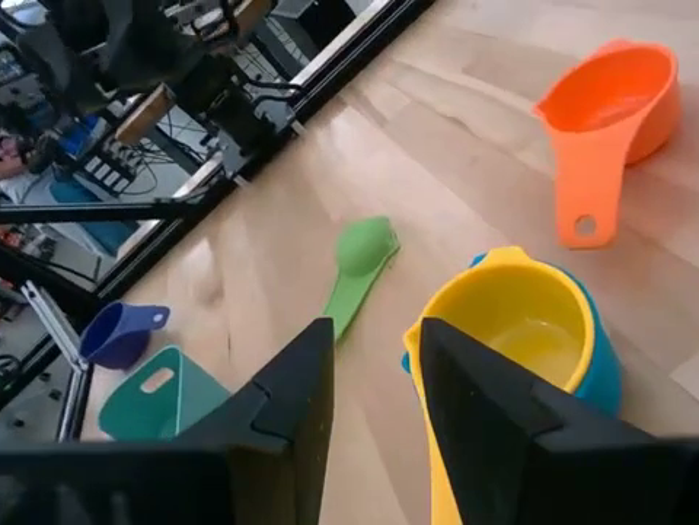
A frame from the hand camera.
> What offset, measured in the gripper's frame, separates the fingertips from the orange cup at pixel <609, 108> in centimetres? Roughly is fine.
16cm to the right, 4cm up, 22cm forward
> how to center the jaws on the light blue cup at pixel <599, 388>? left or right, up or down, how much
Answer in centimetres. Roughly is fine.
9cm to the right, 5cm down
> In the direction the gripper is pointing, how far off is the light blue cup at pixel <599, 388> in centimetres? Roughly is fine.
6cm
